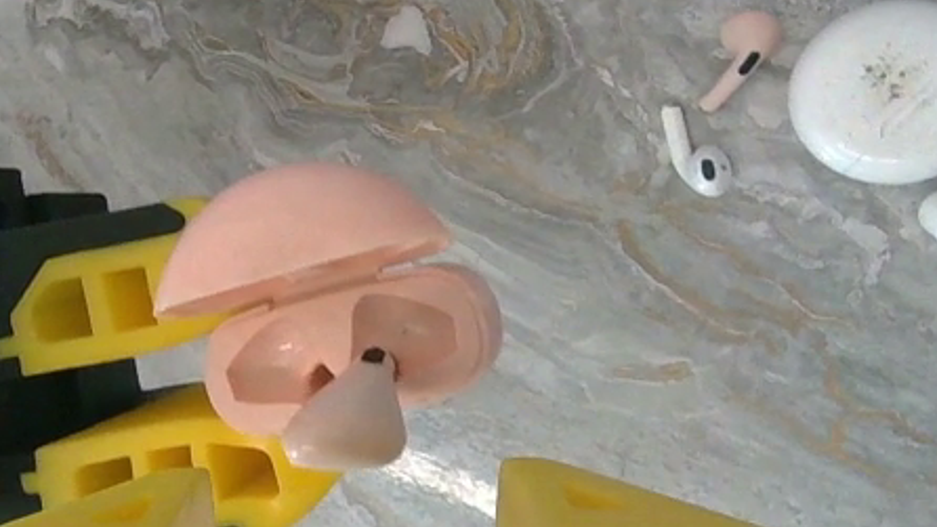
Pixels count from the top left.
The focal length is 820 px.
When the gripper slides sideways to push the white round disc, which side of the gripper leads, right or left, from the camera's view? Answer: Right
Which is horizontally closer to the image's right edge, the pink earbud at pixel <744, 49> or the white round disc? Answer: The white round disc
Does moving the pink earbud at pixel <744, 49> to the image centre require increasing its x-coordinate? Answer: No
